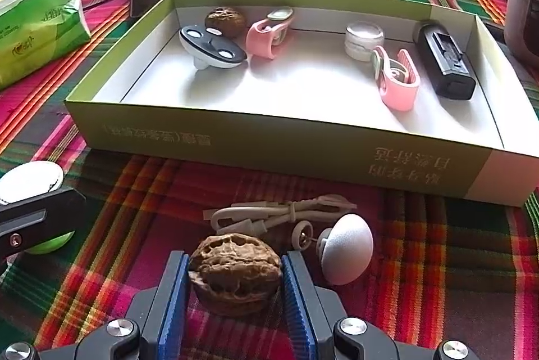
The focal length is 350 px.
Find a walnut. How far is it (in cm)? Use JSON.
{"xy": [235, 270], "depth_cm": 10.5}
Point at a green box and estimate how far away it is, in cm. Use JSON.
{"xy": [453, 156], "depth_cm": 12.0}
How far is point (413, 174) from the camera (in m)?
0.134
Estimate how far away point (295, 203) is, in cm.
13.4
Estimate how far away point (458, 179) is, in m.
0.127
